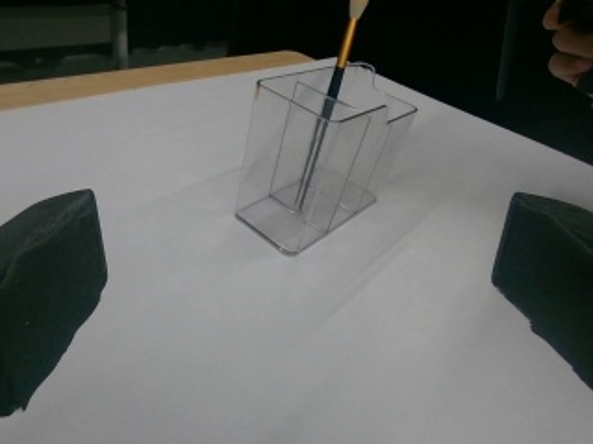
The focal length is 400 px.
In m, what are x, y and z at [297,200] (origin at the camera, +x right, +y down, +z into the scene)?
(0.000, -0.014, 0.257)

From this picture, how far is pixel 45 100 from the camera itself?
406 millimetres

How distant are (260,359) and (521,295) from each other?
0.157m

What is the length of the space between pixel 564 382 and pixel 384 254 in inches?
5.19

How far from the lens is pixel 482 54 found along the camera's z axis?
2.810ft

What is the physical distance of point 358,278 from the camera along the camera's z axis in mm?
280

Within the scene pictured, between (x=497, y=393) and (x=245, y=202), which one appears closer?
(x=497, y=393)

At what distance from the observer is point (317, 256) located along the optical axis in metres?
0.287

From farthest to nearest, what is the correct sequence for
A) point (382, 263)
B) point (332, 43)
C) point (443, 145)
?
point (332, 43) > point (443, 145) > point (382, 263)

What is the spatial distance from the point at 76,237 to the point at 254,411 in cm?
14.7

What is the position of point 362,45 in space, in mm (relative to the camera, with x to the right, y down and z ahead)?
(171, -463, 1063)

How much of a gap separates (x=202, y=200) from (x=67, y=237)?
242 millimetres

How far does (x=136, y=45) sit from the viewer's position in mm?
2272

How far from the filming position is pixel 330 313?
0.249 metres

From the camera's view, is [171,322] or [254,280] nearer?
[171,322]

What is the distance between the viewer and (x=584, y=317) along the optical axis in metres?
0.068

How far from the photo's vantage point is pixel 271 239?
0.934 ft
